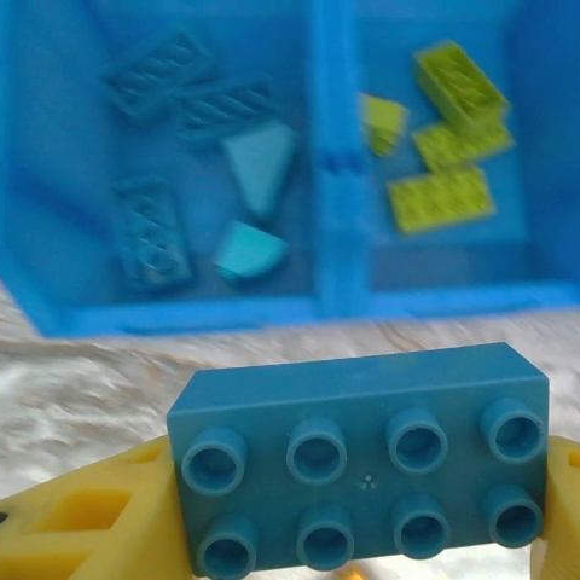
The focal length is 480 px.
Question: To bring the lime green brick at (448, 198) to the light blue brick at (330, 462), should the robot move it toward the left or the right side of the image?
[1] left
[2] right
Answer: 1

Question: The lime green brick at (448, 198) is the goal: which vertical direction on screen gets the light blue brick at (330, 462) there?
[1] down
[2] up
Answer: 2

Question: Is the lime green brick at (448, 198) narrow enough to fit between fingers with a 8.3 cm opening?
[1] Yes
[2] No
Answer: 1

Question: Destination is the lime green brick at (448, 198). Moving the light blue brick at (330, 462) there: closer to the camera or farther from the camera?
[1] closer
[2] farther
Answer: 2

